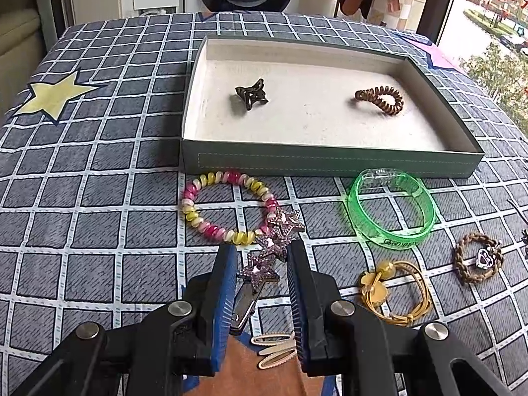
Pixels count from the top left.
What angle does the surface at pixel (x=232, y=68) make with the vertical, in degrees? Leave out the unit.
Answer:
88
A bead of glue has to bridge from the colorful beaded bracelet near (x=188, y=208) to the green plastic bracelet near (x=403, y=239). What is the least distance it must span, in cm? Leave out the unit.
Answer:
5.4
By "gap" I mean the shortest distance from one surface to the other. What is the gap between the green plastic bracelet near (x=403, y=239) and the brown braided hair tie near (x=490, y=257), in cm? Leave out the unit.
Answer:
2.7
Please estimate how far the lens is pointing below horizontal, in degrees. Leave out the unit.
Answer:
51
